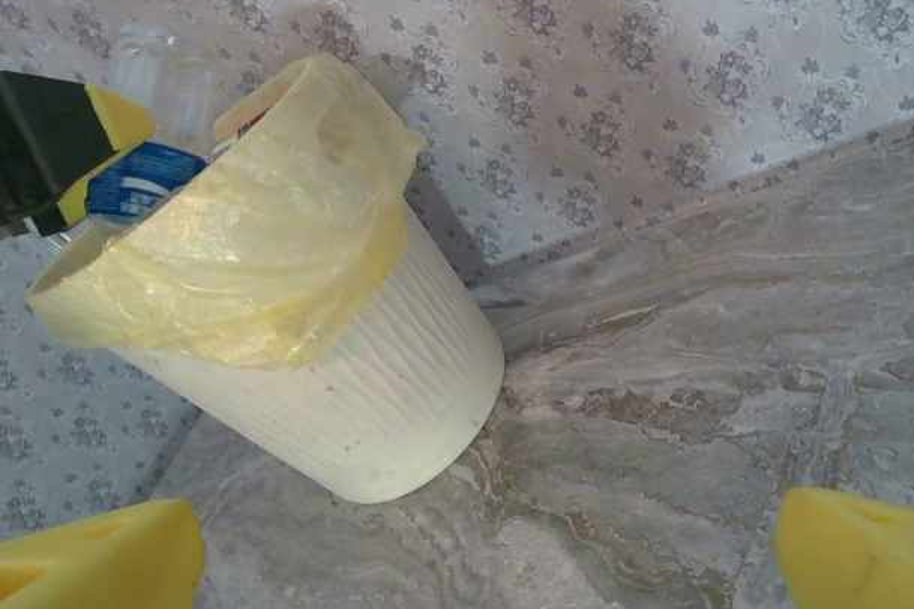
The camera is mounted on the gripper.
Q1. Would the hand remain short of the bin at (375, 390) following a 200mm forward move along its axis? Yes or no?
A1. yes

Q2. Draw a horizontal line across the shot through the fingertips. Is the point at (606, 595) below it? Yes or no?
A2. yes

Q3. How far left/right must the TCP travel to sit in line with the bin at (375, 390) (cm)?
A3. left 7.8cm

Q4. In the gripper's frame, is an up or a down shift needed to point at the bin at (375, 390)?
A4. down

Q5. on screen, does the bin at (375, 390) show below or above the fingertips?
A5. above

